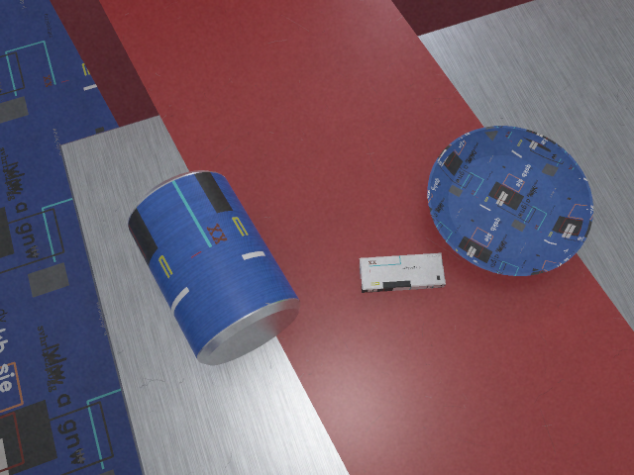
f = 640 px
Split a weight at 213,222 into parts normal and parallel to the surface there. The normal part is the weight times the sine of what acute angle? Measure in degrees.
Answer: 70
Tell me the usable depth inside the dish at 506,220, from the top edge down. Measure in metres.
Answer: 0.014
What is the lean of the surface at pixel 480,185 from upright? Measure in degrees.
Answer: 90
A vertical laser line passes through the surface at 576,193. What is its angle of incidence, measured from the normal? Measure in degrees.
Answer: 40
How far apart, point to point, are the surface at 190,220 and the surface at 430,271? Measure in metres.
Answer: 0.171
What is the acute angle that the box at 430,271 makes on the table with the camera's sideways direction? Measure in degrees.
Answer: 4
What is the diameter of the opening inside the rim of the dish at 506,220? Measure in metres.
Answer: 0.116
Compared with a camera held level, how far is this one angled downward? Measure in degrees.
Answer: 69
